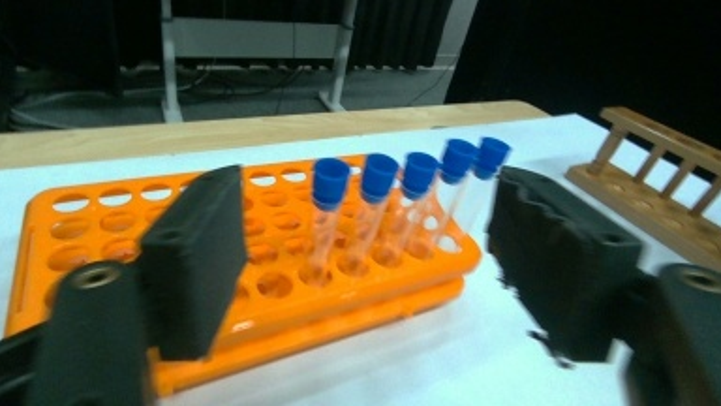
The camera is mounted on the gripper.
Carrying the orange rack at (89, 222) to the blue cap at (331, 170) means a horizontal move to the right in the frame.
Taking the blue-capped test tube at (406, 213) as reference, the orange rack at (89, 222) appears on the left side in the photo.
